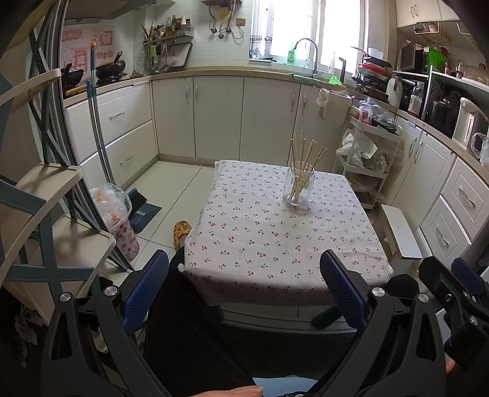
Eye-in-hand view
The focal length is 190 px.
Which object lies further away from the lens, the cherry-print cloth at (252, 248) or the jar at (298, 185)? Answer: the jar
